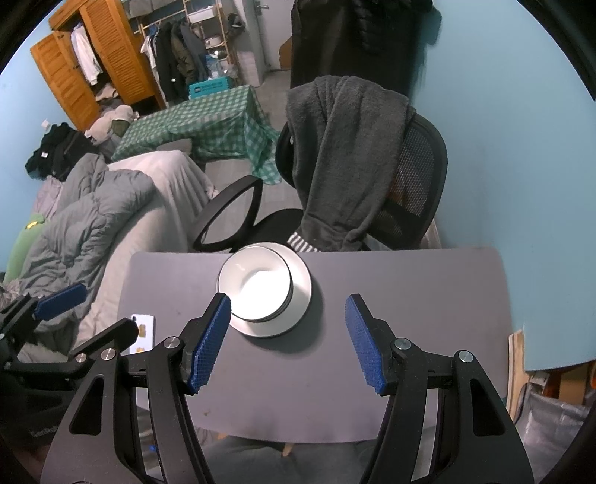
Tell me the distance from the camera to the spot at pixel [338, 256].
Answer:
Roughly 464 millimetres
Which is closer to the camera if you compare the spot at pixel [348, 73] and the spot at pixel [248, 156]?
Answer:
The spot at pixel [348, 73]
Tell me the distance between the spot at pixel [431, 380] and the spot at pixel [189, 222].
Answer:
Roughly 1369 millimetres
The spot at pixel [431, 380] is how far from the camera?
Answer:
Roughly 66 millimetres
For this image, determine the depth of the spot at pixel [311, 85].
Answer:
Roughly 462 millimetres
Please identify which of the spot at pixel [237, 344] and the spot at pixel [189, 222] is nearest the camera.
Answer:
The spot at pixel [237, 344]
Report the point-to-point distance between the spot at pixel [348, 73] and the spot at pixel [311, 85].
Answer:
Roughly 843 millimetres
